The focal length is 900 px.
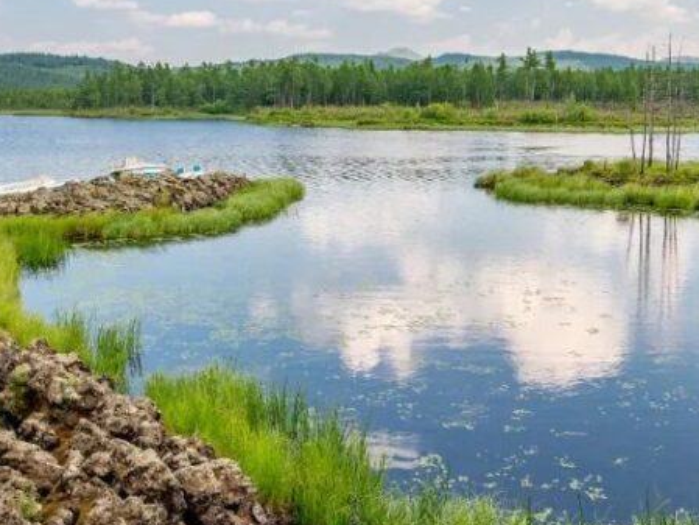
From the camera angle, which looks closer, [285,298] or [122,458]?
[122,458]

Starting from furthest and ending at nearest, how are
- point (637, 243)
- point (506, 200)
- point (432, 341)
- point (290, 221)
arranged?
point (506, 200), point (290, 221), point (637, 243), point (432, 341)

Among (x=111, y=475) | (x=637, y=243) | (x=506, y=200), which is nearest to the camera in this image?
(x=111, y=475)

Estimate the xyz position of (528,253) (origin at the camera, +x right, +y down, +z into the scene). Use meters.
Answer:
(6.95, -0.39, 34.53)

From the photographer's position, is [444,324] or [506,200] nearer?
[444,324]

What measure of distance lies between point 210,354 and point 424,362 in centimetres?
484

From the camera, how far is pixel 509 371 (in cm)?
1951

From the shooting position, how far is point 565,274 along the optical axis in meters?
30.2

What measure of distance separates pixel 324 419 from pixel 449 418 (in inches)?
98.2

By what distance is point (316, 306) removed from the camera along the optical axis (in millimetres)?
25844

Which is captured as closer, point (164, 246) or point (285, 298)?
point (285, 298)

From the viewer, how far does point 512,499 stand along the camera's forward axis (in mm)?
13267

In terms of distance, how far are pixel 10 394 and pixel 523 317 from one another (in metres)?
14.3

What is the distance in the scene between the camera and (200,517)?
417 inches

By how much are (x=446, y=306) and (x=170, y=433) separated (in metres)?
13.7

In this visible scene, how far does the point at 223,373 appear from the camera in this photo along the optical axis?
1689cm

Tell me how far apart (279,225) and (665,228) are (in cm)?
1801

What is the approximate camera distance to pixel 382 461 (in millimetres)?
12981

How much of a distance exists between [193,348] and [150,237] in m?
17.9

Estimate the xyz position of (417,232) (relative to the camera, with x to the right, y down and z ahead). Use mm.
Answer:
(3067, -1347, 39594)

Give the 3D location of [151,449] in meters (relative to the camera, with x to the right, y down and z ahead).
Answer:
(-2.44, 2.29, 11.78)

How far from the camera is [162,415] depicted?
14430mm

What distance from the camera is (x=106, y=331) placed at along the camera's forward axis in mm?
20582
